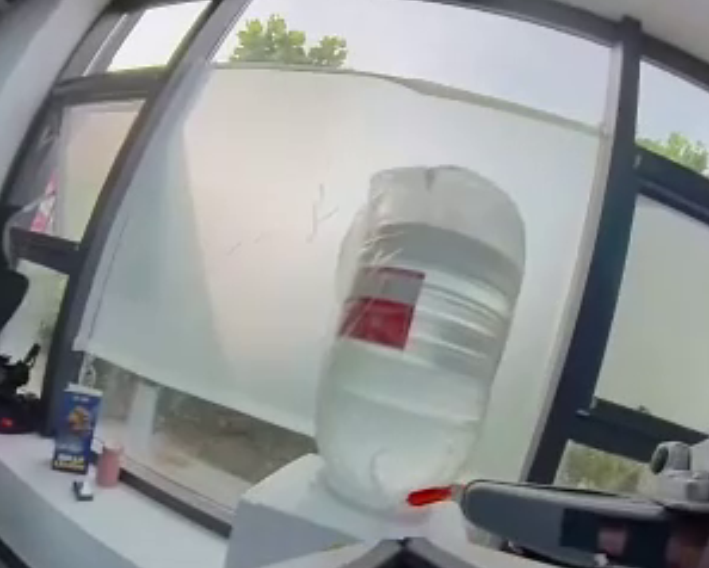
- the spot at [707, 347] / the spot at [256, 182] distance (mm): 1603
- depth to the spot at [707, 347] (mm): 829
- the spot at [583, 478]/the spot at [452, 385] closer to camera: spot at [452, 385]
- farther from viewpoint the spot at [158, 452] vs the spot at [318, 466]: spot at [158, 452]
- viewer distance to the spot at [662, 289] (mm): 899
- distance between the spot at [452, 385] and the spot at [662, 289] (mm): 971
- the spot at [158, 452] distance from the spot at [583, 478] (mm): 1434
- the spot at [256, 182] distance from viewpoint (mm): 1264
